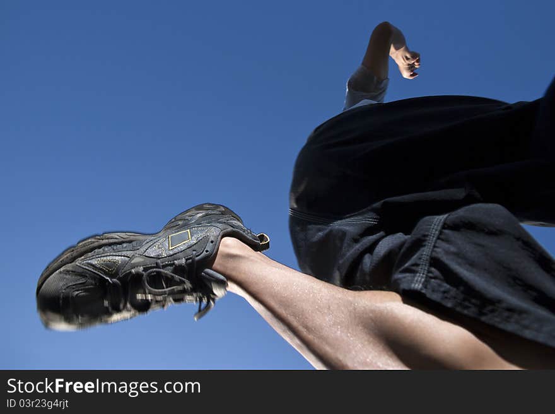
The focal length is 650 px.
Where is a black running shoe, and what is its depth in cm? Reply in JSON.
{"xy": [140, 270], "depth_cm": 76.9}
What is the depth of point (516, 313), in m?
0.571
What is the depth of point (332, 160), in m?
0.777
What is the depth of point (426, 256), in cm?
62.0
